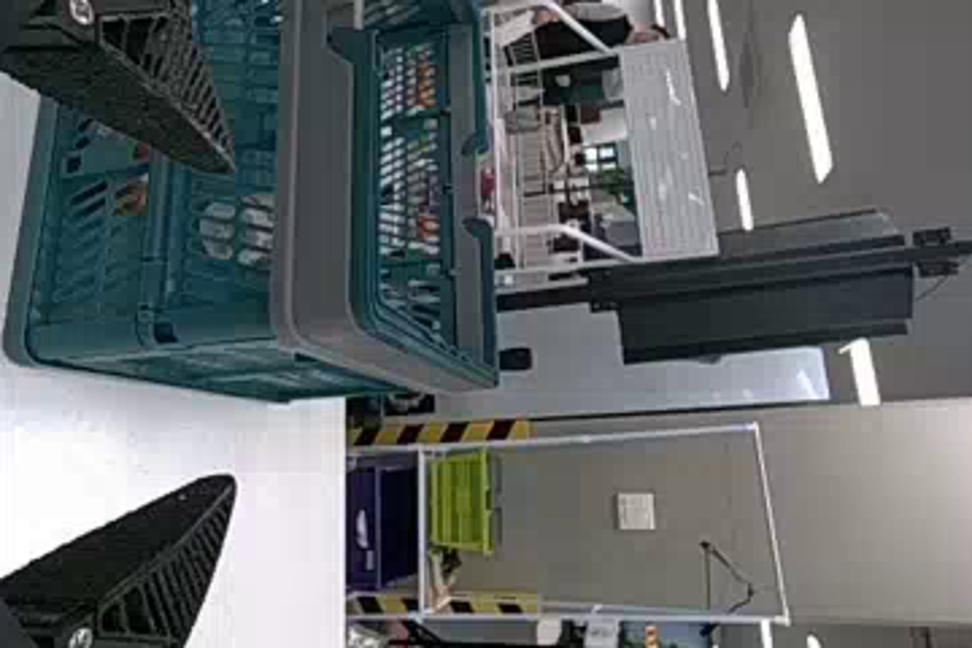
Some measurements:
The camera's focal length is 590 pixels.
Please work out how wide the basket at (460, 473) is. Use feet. 0.7
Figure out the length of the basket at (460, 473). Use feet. 1.0
